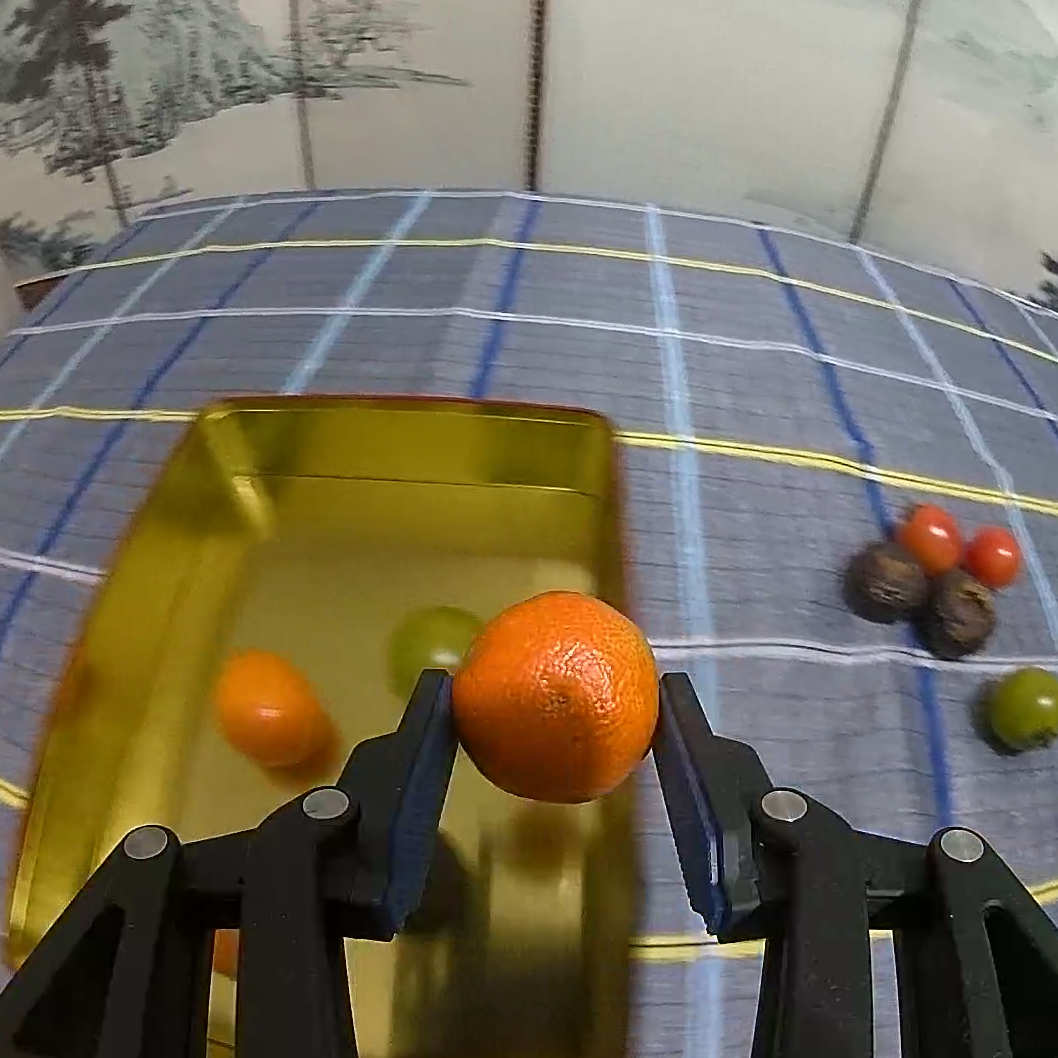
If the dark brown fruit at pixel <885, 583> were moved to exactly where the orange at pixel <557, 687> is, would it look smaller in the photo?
no
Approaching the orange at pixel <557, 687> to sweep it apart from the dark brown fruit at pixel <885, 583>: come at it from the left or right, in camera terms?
right
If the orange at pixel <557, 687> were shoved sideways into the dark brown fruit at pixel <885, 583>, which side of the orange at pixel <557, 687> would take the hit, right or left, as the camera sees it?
right
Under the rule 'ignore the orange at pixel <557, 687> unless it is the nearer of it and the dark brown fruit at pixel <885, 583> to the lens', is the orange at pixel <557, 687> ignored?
no
